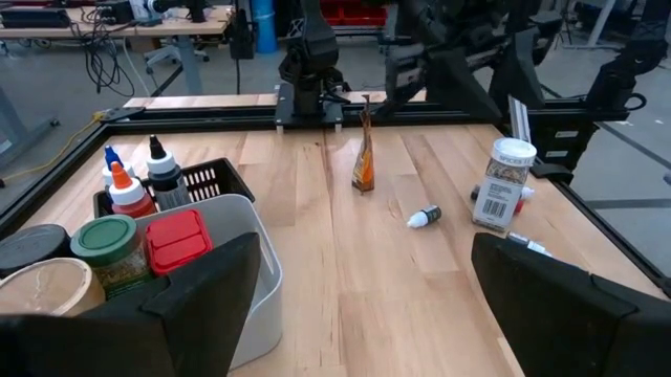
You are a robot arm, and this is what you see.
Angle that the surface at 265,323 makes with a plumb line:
5 degrees
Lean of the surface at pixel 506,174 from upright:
2 degrees
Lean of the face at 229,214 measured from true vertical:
1 degree
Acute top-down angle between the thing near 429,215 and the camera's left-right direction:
30 degrees
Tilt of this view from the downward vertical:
54 degrees
